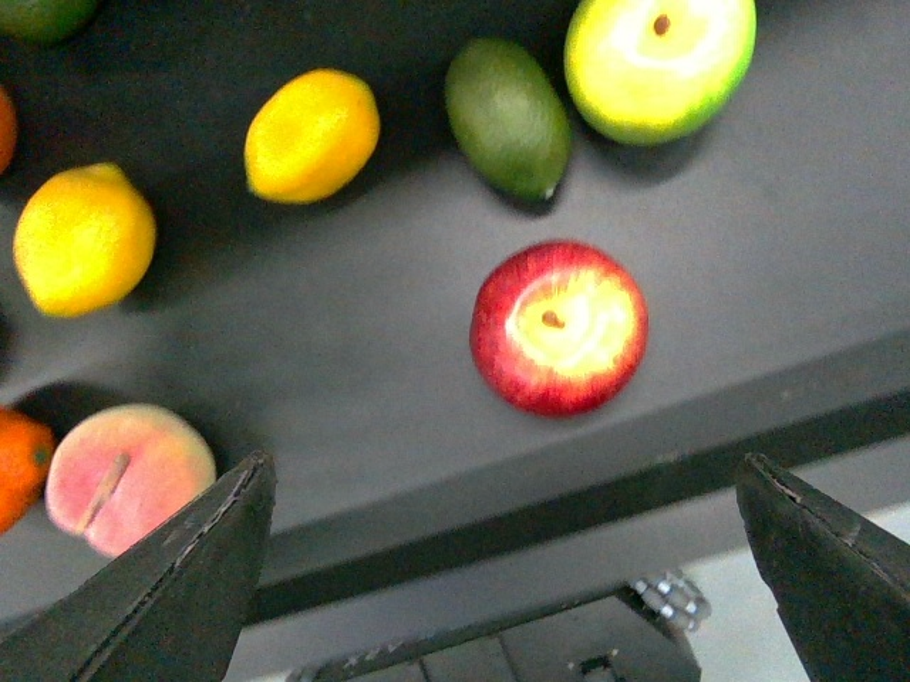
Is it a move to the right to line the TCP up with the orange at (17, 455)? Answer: nope
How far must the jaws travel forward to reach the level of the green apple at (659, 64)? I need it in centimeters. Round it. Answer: 21 cm more.
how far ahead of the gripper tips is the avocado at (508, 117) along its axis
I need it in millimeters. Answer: Something like 217 mm.
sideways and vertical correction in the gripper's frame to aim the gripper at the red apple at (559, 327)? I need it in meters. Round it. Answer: Shift 0.04 m right and 0.05 m down.
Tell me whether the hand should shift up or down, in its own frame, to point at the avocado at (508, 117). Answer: Move the gripper up.
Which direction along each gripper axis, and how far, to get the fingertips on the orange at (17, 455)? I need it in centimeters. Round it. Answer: Shift 27 cm left, 15 cm down and 18 cm forward.
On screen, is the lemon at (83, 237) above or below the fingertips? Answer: The lemon at (83, 237) appears above the fingertips in the picture.
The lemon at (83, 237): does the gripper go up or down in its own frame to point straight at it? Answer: In the gripper's own frame, the vertical direction toward the lemon at (83, 237) is down.
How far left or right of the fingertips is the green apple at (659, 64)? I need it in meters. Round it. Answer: For the green apple at (659, 64): 0.08 m right.
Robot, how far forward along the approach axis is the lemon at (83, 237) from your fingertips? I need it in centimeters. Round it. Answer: The lemon at (83, 237): 23 cm.
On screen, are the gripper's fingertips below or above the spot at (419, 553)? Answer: In the camera image, the gripper's fingertips are above the spot at (419, 553).
